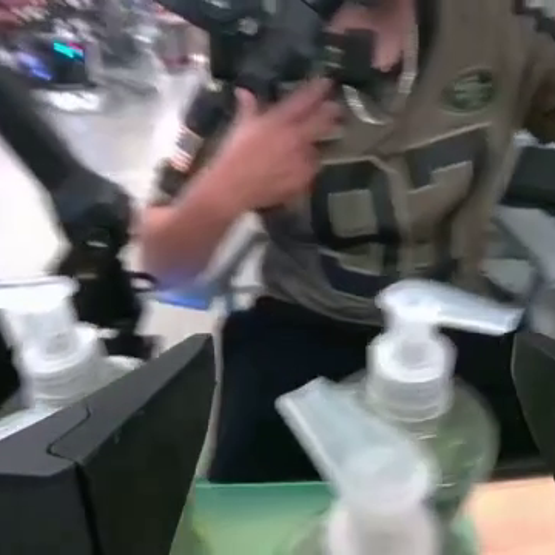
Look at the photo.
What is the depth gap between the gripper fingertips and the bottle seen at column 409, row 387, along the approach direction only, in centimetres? 4.4 centimetres
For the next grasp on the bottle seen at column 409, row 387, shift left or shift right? right
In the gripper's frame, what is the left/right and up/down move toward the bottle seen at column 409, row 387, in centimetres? right by 1.6 centimetres, then down by 3.6 centimetres
